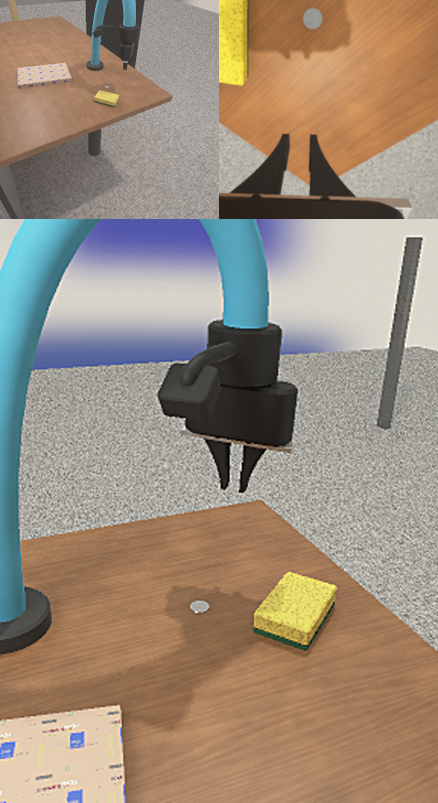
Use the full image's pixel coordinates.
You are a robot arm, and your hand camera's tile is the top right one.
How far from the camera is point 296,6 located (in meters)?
0.21

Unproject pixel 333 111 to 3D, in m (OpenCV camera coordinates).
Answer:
(0.007, 0.002, 0.281)

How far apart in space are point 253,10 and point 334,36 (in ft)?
0.30

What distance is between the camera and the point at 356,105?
279 millimetres

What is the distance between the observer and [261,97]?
25.9cm

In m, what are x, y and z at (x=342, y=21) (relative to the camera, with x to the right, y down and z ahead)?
(0.014, -0.096, 0.219)

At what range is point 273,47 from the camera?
226 mm

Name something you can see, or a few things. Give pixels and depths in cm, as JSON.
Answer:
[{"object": "coin", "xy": [312, 18], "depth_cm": 21.3}]

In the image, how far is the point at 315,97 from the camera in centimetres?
26.6

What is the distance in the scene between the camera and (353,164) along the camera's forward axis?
0.34m

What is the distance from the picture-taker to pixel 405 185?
4.925 feet

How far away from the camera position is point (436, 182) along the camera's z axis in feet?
4.94

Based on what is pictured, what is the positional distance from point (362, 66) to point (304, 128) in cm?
12.0
